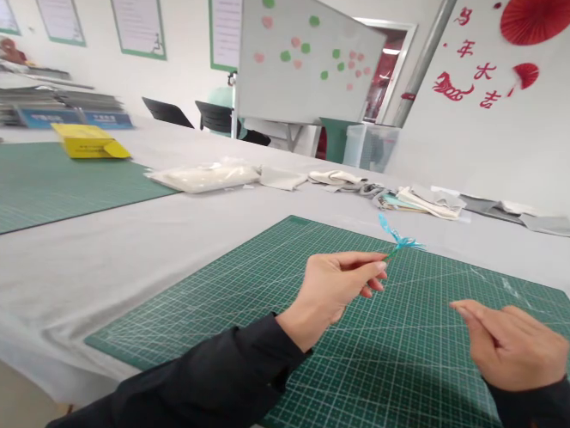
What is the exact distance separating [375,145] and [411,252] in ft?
7.706

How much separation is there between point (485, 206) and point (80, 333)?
114.3 cm

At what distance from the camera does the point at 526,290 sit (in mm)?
419

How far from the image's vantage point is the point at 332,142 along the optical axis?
8.222 ft

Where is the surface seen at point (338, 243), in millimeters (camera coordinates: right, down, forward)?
(111, 79, 528)

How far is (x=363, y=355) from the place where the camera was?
0.280 meters

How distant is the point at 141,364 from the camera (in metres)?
0.277

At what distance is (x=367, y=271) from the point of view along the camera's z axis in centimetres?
25.4

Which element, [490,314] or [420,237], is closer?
[490,314]

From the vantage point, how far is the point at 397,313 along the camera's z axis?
347 mm

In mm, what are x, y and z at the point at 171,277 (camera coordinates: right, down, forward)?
(-162, 124, 415)

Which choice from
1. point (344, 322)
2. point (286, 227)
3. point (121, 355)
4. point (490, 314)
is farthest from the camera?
point (286, 227)

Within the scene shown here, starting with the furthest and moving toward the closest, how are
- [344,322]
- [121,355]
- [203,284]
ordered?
[203,284], [344,322], [121,355]

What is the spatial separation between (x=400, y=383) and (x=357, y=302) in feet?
0.456

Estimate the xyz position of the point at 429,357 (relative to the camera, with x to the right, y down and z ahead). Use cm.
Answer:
(17.3, 22.7, 27.6)

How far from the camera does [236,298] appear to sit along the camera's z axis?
37.3 centimetres

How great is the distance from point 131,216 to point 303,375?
50.5cm

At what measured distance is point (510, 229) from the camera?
728mm

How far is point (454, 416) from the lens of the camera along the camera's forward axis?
0.693ft

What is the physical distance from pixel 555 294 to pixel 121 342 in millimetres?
702

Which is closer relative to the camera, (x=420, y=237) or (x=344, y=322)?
(x=344, y=322)

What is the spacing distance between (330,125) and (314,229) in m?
2.271
